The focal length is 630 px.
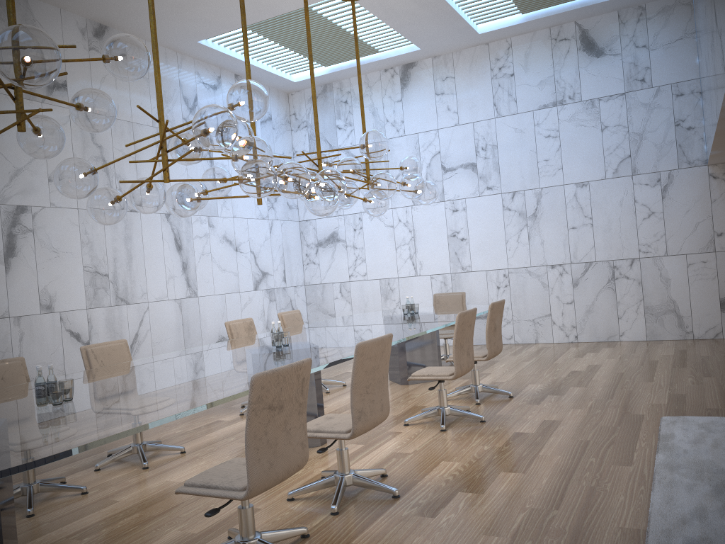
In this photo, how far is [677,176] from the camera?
9.18 metres

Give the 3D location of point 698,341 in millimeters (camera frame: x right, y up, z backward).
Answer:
(4784, -993, -8940)

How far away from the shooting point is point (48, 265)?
739cm

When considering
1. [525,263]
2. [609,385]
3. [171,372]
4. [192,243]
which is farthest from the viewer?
[525,263]

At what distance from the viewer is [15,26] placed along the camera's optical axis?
2.80m

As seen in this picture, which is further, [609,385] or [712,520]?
[609,385]

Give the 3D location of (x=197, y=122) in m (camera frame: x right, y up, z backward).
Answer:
(-1.00, 0.90, -3.80)

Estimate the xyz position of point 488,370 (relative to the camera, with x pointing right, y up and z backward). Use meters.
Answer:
(1.63, -1.27, -8.13)

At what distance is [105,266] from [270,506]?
5230mm

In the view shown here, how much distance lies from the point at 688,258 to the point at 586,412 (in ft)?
15.7

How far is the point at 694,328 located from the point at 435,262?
4134mm

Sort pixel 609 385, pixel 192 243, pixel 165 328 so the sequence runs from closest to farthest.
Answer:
pixel 609 385, pixel 165 328, pixel 192 243

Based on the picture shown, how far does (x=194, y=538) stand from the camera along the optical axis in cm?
352

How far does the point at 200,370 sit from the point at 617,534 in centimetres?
270

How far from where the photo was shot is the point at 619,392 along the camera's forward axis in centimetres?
619

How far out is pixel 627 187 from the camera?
950 centimetres

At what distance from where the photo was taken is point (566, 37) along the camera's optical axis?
32.2 ft

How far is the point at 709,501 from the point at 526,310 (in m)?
6.98

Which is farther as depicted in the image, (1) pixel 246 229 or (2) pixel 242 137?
(1) pixel 246 229

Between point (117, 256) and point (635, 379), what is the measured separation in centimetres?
650

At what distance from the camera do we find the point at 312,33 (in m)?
9.61

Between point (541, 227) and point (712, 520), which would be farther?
point (541, 227)

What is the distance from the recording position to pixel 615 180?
31.4ft
